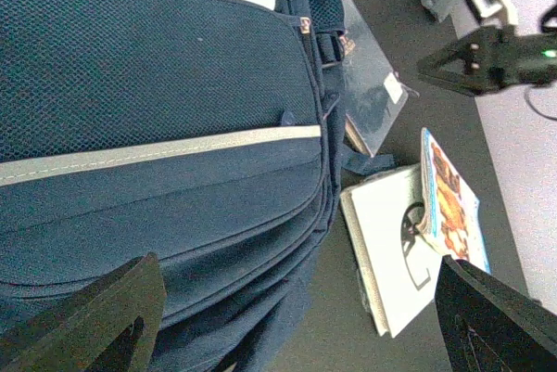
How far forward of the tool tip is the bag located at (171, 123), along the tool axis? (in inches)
4.5
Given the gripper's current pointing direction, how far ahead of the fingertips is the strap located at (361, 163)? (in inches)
11.5
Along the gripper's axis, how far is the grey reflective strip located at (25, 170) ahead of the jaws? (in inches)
2.1
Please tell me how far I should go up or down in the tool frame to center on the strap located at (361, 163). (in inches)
4.6 down
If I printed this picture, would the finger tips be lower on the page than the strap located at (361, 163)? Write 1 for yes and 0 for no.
1
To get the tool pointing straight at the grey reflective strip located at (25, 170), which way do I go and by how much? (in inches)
4.3 to the left; 0.1 up
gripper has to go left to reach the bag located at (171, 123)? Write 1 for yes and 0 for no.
1
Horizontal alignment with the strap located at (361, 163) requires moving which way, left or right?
right
